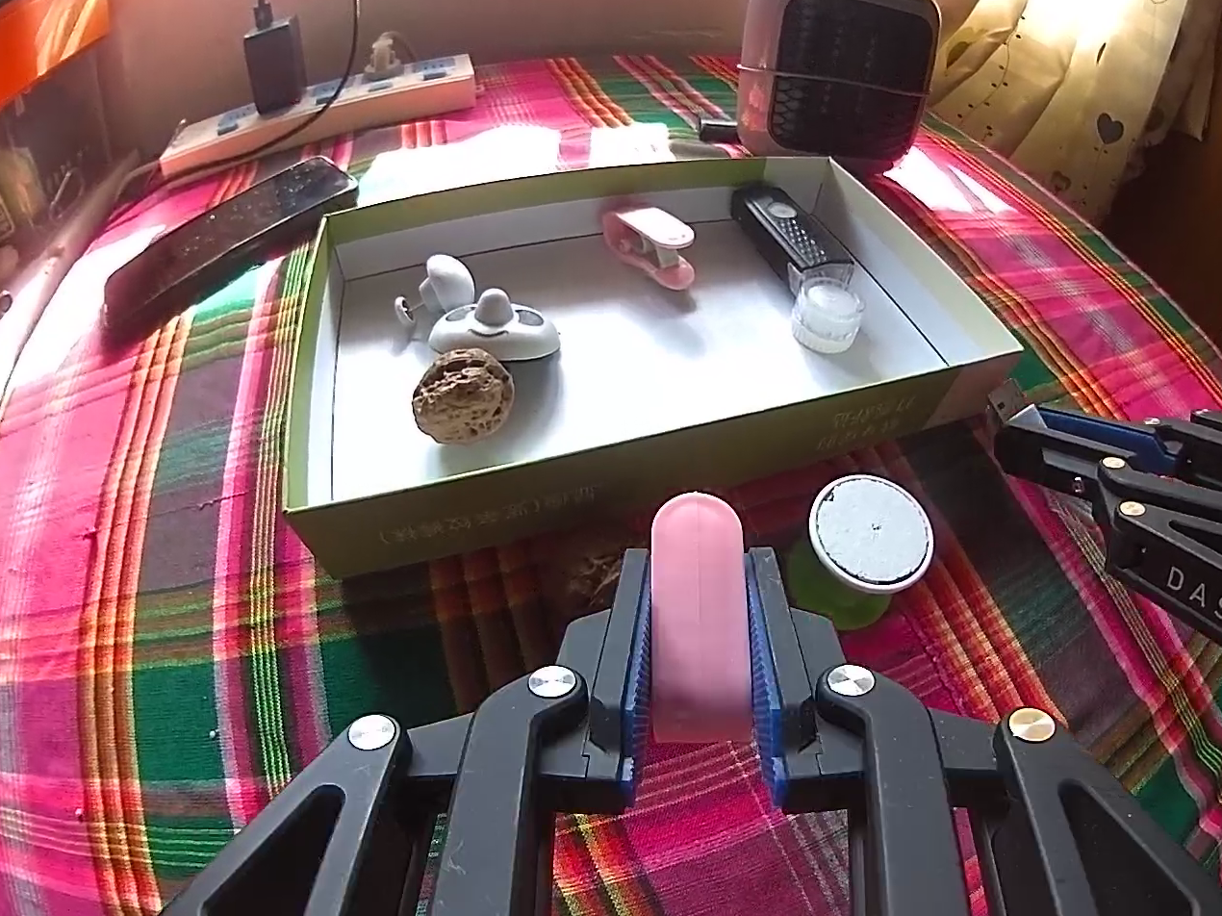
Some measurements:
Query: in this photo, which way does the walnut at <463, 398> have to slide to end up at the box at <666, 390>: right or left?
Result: right
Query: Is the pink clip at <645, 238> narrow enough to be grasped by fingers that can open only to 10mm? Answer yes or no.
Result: no
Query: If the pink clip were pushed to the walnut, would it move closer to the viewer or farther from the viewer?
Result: closer
